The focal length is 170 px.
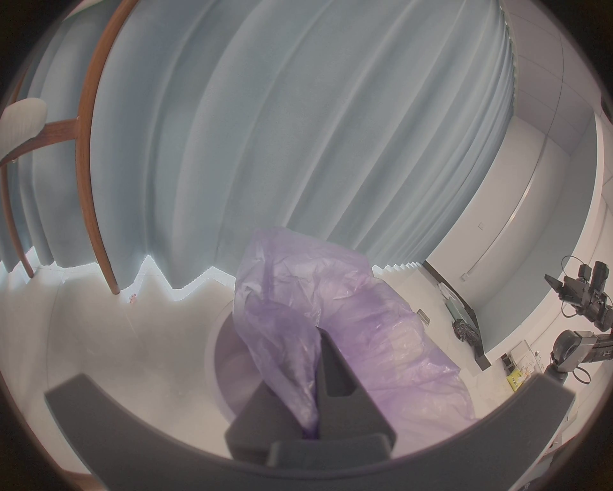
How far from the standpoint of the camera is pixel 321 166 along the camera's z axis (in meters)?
0.411

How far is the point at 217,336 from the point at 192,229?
24.4cm

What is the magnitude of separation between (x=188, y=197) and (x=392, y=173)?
578 millimetres

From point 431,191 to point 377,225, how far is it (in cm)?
42.5

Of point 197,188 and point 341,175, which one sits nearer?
point 197,188

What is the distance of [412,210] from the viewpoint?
764 mm

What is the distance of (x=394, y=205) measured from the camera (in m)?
0.645

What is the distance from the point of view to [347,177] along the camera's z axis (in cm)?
41.2

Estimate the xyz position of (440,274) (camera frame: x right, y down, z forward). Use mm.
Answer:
(1679, 364, 1696)

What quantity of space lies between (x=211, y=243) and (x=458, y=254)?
7.783 feet

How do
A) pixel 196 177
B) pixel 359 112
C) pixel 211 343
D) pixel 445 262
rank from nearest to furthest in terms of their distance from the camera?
pixel 211 343
pixel 196 177
pixel 359 112
pixel 445 262

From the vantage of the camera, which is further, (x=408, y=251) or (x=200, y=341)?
(x=408, y=251)

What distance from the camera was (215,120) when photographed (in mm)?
207

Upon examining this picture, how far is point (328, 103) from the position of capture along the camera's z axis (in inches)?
10.47

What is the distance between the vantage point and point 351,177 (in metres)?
0.409

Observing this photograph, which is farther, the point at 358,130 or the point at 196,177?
the point at 358,130

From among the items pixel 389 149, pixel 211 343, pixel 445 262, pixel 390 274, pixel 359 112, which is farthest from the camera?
pixel 445 262

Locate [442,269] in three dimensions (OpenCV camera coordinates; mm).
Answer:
(1691, 297, 1674)

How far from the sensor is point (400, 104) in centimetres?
29.5

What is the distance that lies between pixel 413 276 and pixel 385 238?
33.71 inches

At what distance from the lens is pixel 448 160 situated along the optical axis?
621mm

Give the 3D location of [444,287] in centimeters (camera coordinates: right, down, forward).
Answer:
(157.6, 47.4, 151.2)

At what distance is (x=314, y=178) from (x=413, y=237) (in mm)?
966
